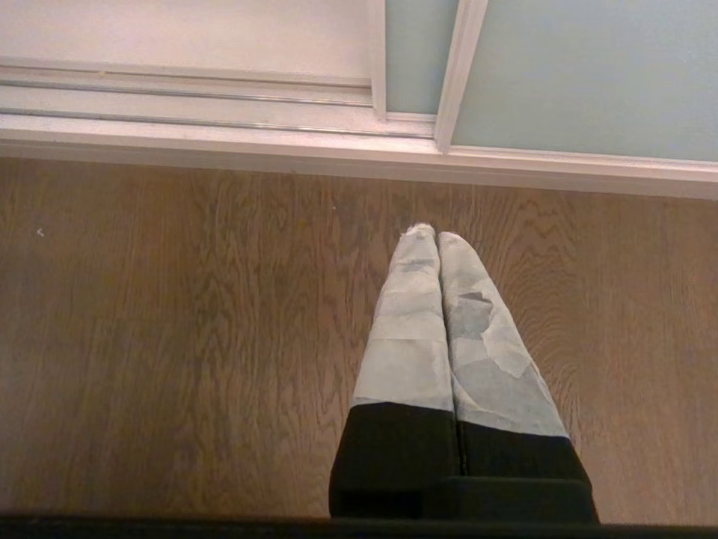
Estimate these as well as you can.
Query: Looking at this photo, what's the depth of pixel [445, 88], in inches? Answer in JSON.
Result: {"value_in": 19.7}
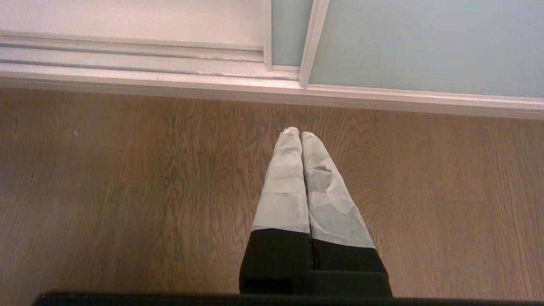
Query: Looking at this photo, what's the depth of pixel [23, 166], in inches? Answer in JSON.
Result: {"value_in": 25.7}
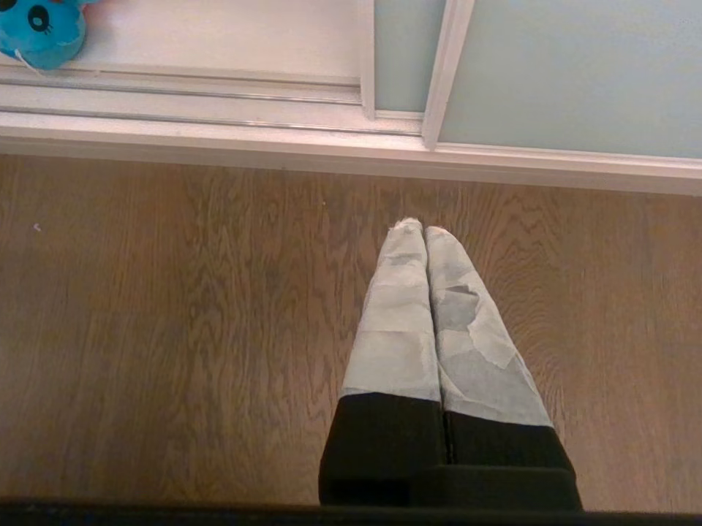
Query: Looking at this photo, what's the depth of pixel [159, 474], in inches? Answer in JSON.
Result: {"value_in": 24.6}
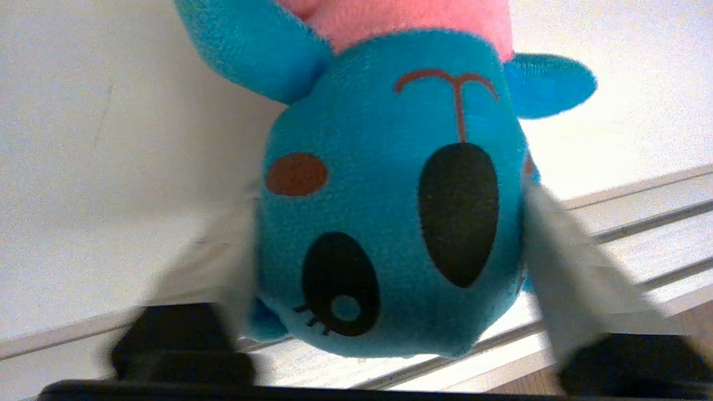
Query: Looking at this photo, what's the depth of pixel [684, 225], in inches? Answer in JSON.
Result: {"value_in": 10.6}
